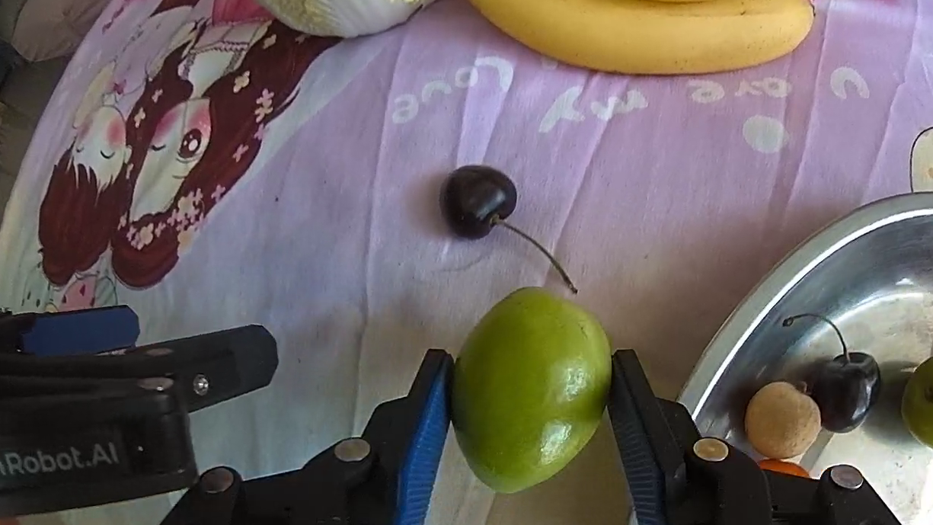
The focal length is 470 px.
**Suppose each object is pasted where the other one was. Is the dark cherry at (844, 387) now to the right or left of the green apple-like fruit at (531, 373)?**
left

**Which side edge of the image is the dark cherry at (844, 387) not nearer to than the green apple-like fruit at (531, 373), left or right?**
left

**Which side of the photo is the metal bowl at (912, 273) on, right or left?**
right

